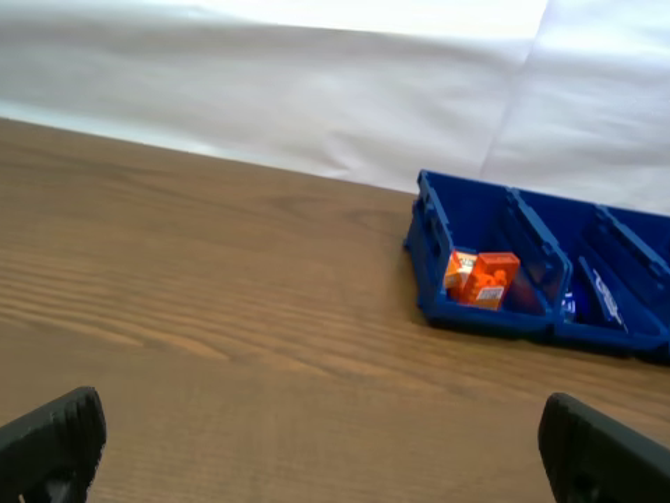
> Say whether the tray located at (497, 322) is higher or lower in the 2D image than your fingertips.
higher
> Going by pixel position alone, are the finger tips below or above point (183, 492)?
above
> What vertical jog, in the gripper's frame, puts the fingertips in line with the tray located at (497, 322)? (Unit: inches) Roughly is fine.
6 down
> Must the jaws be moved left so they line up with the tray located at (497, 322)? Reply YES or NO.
NO
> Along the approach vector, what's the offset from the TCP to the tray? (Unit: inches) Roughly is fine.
10
